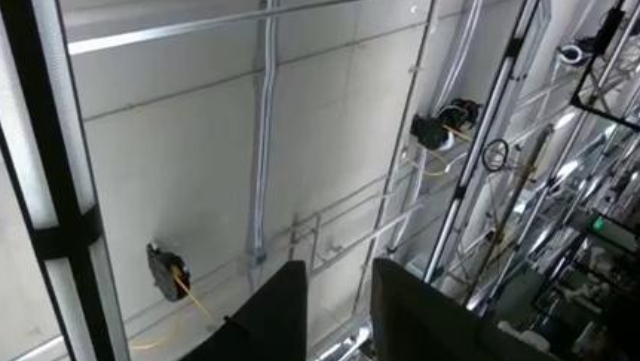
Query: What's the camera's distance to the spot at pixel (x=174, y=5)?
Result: Somewhere near 75.8 inches.
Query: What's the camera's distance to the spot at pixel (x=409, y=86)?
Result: Somewhere near 143.5 inches.
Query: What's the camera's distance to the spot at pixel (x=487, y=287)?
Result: Somewhere near 248.8 inches.
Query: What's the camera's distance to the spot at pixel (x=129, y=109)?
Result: Somewhere near 84.9 inches.
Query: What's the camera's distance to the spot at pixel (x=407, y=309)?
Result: Somewhere near 3.1 inches.
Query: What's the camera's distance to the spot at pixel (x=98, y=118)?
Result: Somewhere near 81.5 inches.
